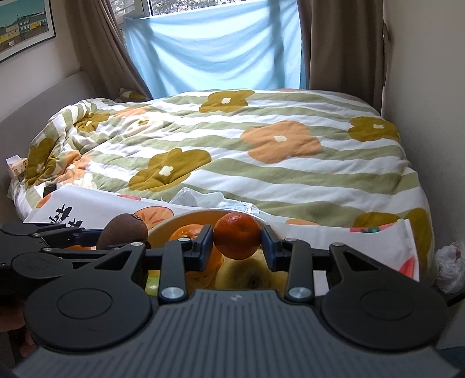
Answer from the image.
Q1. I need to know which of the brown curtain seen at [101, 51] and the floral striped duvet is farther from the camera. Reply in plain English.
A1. Seen from the camera, of the brown curtain seen at [101, 51] and the floral striped duvet the further one is the brown curtain.

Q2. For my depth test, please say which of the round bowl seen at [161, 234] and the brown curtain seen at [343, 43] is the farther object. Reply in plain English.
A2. Given the round bowl seen at [161, 234] and the brown curtain seen at [343, 43], the farther one from the lens is the brown curtain.

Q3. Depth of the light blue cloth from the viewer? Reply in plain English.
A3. The picture puts the light blue cloth at a depth of 122.9 centimeters.

